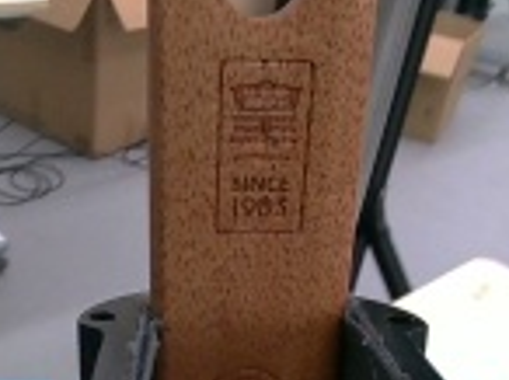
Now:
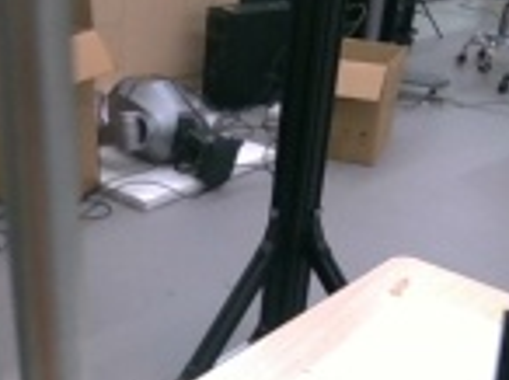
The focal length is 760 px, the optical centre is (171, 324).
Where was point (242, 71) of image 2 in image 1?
hidden
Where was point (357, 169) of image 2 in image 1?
[417, 146]
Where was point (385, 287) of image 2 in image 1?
[468, 291]
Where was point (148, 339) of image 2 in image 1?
hidden
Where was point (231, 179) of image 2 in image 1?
hidden
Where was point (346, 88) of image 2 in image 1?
[428, 65]
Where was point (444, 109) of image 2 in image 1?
out of view
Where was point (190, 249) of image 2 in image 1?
hidden
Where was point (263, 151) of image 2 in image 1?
hidden
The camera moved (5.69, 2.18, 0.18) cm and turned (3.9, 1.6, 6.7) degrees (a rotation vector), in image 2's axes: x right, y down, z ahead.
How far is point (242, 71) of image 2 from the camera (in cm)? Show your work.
Match in image 1: hidden, so can't triangulate
Depth by eye ≈ 326.9 cm
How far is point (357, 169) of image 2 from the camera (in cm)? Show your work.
Match in image 1: (417, 146)
Lens distortion: small
With the camera's turn undone = (417, 146) rotated by (-3.9, -1.6, -6.7) degrees = (372, 175)
Shift in x = 372 - 357 = 15 px
Pixels from centre = 372 - 171 = 201 px
Depth = (focal length × move right - pixels from centre × move ahead) / shift = (760 × 5.69 - 201 × 0.18) / 15 = (4324.4 - 36.18) / 15 = 4288.22 / 15 = 285.9 cm
